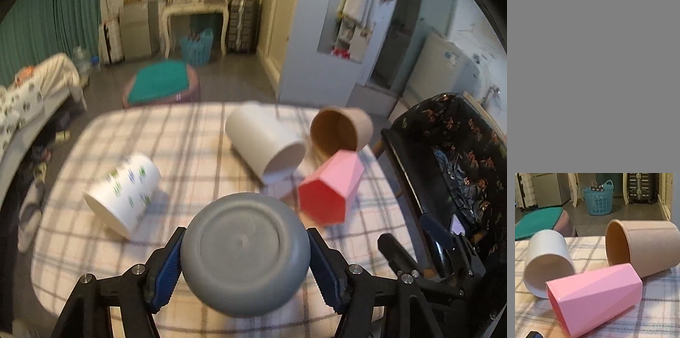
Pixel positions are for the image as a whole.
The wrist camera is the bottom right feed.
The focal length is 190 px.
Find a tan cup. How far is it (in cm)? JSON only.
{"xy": [645, 246], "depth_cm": 22.3}
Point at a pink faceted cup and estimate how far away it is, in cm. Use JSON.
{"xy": [595, 297], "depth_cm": 18.1}
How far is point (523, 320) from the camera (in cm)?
22.8
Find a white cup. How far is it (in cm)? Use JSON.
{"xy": [548, 263], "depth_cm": 22.9}
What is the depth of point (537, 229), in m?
0.600
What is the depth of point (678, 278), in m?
0.268
